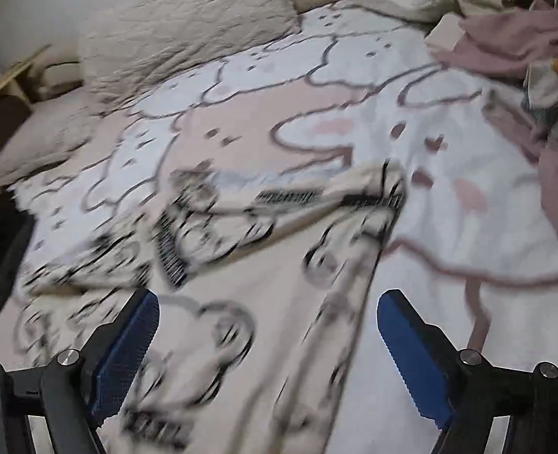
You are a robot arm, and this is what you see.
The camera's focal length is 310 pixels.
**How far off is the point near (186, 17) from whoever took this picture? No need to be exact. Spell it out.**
seventy-one centimetres

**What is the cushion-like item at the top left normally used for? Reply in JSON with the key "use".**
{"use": "resting or supporting the head or body"}

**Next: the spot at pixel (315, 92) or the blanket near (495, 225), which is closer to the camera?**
the blanket near (495, 225)

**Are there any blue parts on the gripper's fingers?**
Yes, there are.

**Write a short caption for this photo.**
Robot gripper over patterned fabric

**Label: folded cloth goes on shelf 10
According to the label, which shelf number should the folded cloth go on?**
The folded cloth should go on shelf 10.

